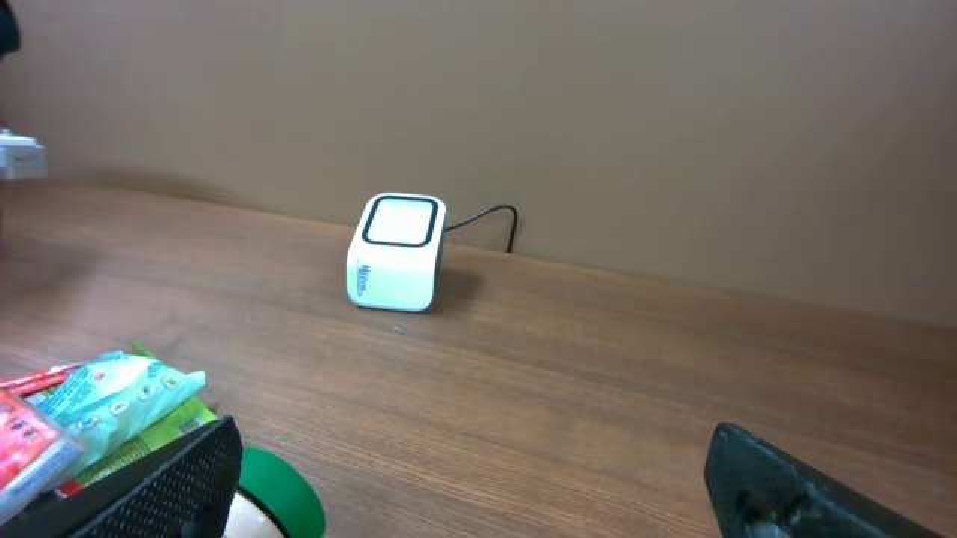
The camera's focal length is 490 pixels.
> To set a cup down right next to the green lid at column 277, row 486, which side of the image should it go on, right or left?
Left
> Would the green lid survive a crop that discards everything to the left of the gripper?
No
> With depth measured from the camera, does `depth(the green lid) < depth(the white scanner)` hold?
Yes
